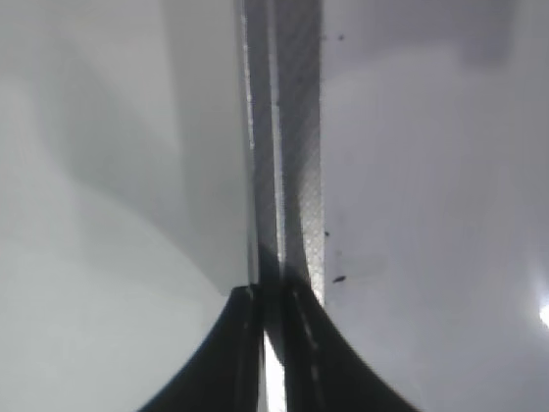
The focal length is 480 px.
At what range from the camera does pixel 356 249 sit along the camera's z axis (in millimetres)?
127

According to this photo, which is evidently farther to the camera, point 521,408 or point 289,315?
point 521,408

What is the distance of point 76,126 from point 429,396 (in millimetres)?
127

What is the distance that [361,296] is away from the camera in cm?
13.3

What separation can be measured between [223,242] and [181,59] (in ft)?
0.15

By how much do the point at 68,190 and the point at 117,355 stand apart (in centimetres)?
4.9

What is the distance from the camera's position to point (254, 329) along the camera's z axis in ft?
0.32

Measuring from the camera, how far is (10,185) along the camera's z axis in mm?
112

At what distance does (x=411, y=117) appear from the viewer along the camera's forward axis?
11.5 centimetres

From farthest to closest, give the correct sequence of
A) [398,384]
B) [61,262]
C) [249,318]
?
[398,384]
[61,262]
[249,318]

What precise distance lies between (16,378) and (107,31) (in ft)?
0.32

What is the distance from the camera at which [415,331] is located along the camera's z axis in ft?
0.46

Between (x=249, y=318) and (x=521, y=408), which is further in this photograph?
(x=521, y=408)

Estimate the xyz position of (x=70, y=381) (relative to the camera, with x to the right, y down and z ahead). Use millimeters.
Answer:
(-57, 49, 135)

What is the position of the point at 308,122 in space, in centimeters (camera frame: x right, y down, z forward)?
(0.8, -2.0, 11.2)

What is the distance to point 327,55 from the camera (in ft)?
0.35

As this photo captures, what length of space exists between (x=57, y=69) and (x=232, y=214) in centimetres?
5.1

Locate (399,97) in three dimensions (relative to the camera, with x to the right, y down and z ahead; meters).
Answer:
(0.029, -0.025, 0.113)

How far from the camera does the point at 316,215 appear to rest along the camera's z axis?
0.12 metres

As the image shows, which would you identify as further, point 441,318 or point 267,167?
point 441,318

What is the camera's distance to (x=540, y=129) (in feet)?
0.40

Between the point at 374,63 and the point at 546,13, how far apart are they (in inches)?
1.59

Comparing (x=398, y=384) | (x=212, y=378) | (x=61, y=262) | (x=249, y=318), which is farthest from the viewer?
(x=398, y=384)
